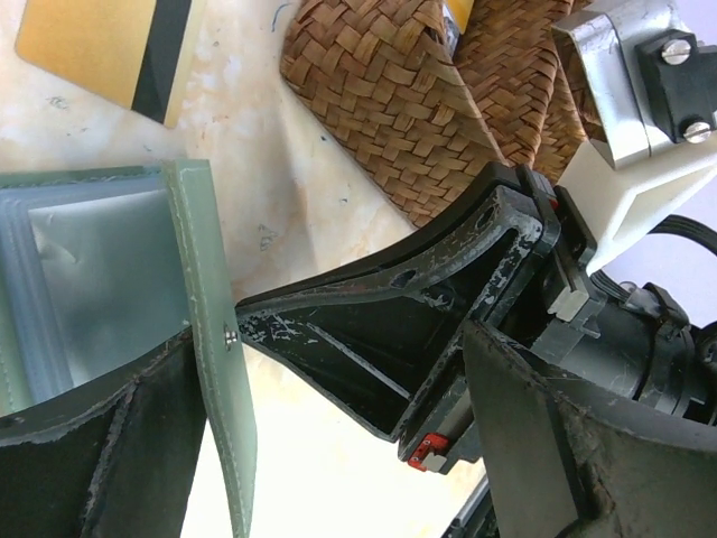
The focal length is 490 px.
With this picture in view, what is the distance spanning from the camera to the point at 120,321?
0.166 meters

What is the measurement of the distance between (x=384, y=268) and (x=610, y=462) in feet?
0.377

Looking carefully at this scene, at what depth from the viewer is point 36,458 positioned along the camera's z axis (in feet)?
0.194

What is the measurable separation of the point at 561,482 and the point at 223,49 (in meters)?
0.188

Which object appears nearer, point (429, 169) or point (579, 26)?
point (579, 26)

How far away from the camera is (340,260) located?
0.848 ft

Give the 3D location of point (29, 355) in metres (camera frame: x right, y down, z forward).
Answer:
(-0.102, 0.027, 0.144)

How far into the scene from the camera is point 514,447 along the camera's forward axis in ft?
0.351

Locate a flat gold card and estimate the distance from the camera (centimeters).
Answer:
(98, 46), 15.4 centimeters

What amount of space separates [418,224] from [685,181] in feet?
0.593

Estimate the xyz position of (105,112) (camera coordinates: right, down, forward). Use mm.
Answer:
(-85, -52, 158)

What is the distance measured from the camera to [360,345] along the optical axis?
182 millimetres

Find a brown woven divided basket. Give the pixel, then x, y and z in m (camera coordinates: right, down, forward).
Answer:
(383, 100), at (0.010, -0.071, 0.205)

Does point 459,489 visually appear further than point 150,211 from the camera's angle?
Yes

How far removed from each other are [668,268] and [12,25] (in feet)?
2.210

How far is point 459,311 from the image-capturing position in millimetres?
158

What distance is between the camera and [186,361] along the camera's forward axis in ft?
0.381

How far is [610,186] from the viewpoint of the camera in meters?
0.140

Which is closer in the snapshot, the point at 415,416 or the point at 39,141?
the point at 39,141
